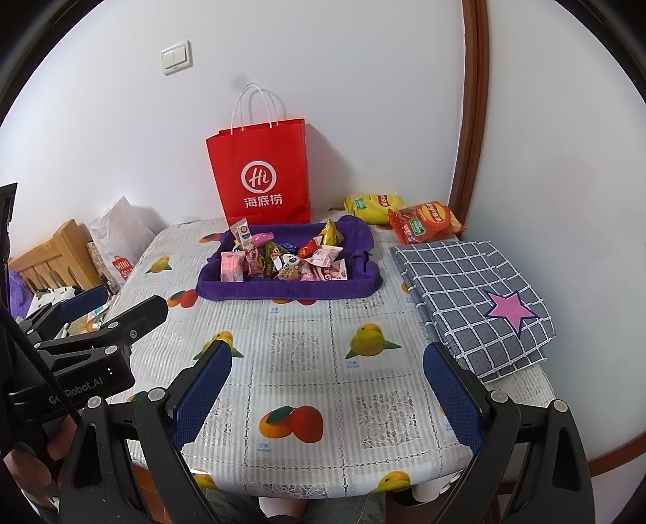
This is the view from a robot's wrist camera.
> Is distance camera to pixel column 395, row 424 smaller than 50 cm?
yes
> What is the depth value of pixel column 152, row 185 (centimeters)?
60.0 cm
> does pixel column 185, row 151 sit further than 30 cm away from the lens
yes
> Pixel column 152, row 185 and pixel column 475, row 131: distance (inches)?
38.6 in
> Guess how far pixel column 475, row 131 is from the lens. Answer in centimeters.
52.7 cm
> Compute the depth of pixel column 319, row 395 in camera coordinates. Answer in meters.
0.307 m
